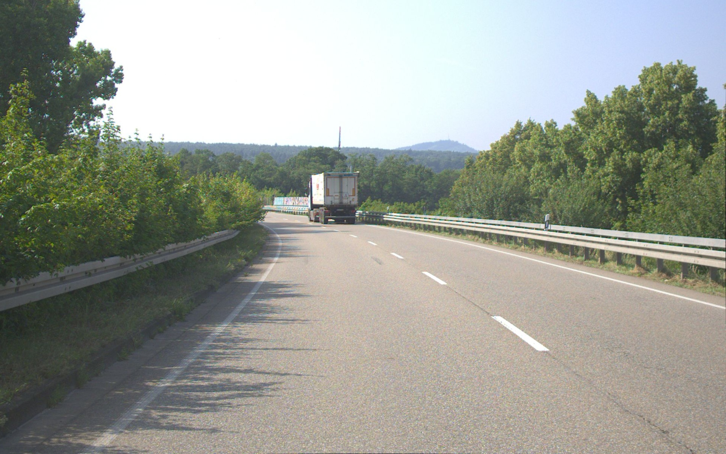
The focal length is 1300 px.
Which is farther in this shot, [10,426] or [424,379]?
[424,379]

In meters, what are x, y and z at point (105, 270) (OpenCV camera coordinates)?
(-3.23, 0.61, 16.37)

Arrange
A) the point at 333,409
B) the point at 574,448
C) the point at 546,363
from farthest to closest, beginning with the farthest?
the point at 546,363
the point at 333,409
the point at 574,448

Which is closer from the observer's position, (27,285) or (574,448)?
(574,448)

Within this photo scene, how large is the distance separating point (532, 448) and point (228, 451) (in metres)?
1.92

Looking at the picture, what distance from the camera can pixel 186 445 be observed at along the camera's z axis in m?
8.25

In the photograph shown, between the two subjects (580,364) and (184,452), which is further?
(580,364)

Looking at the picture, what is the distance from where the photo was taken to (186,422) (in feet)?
30.0

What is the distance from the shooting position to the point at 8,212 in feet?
34.8

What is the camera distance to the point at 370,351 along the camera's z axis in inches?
536

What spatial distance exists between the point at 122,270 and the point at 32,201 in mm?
4661

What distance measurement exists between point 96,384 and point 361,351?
3385 mm

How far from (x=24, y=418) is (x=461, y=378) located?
415 cm

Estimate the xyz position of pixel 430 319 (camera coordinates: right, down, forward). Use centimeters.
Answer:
(93, 128, 1725)

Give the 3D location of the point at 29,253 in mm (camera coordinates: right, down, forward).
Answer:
(-2970, 279, 11613)

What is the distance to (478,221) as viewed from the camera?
197 ft

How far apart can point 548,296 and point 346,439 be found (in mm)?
13238

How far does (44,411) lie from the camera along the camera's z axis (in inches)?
372

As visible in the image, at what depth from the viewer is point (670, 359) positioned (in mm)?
12686

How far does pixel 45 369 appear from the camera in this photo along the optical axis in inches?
408

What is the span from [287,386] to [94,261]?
5.19m

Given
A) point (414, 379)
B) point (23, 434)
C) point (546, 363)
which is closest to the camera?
point (23, 434)

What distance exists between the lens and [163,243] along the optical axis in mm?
18323
